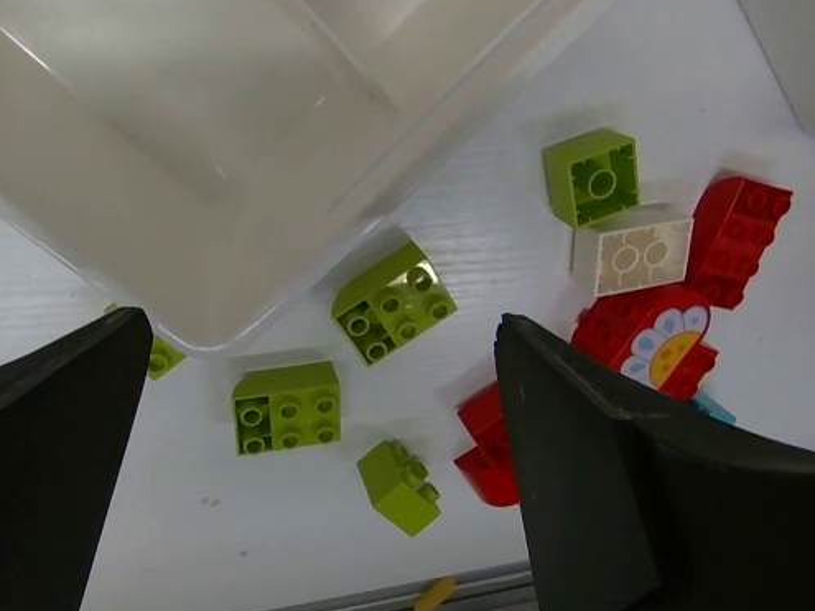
Prompt: If a scanner bar swept this photo starting at its right side, which would it pass over sooner, the wider green lego at (397,298) or the small green lego at (591,170)?
Response: the small green lego

Prompt: Camera's view: is leftward or rightward the way to push the wider green lego at (397,298) so it ends up touching the small green lego at (591,170)?
Response: rightward

Prompt: Were the photo printed and hung upside down on a wall, which of the small green lego at (591,170) or the wider green lego at (397,298) would be seen nearer the floor?
Response: the small green lego

